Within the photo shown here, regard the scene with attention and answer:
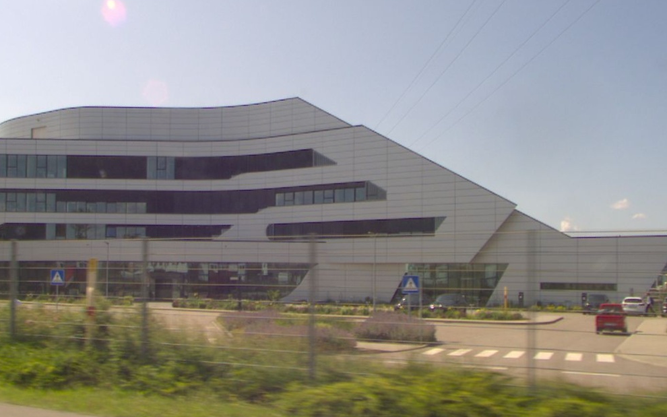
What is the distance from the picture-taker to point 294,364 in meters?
8.57

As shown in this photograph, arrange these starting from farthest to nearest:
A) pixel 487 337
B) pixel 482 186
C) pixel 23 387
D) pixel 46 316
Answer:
pixel 482 186 → pixel 487 337 → pixel 46 316 → pixel 23 387

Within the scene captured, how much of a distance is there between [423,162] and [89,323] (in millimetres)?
62268

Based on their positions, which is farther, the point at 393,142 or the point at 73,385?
the point at 393,142

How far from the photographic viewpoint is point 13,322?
9.79 meters

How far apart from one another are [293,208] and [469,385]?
69.3m

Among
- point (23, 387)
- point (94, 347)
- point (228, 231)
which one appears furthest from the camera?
point (228, 231)

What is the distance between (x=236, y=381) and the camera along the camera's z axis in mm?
8379

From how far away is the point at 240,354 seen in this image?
8.95m

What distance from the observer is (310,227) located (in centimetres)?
7545

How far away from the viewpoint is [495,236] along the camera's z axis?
6797 cm

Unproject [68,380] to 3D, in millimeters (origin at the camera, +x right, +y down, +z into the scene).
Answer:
(-3614, 2250, 8516)

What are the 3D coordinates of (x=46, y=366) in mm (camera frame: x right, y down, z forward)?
(-3947, 2083, 8561)

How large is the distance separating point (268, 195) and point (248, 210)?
3067mm

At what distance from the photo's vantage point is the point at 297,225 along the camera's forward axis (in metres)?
76.2

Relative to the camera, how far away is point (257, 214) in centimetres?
7838

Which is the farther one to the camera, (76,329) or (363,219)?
(363,219)

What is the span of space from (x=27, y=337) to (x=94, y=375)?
6.32ft

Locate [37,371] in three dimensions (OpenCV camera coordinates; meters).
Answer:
(-4.10, 2.17, 8.62)

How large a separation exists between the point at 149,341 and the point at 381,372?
3572 mm

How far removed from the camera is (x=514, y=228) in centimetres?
6732

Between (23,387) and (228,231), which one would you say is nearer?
(23,387)

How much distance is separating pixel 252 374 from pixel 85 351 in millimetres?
2561
